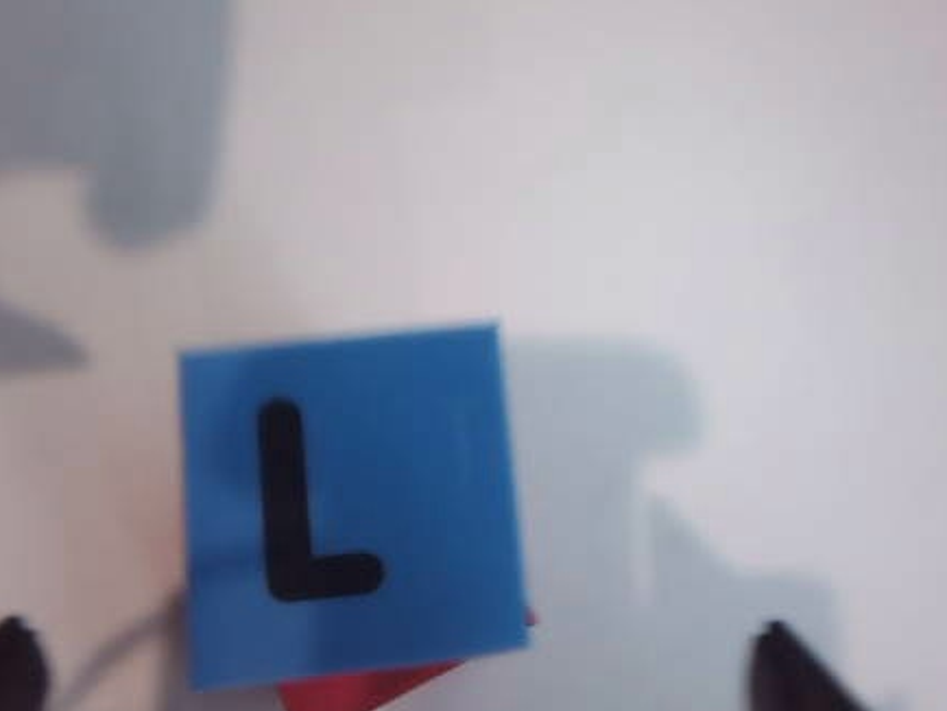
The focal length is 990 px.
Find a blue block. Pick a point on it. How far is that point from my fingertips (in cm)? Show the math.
Where the fingertips would meet: at (401, 657), depth ≈ 9.6 cm
Blue block: at (402, 415), depth ≈ 14.8 cm
Forward = object depth - fingertip depth = 14.8 - 9.6 = 5.2 cm
Right of the fingertips ≈ -0.5 cm
Down from the fingertips ≈ -1.6 cm
Total distance = √(forward² + right² + down²) = √(5.2² + (-0.5)² + (-1.6)²) = 5.5 cm
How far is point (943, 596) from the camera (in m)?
0.251
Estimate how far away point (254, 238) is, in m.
0.256
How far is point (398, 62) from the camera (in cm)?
27.1
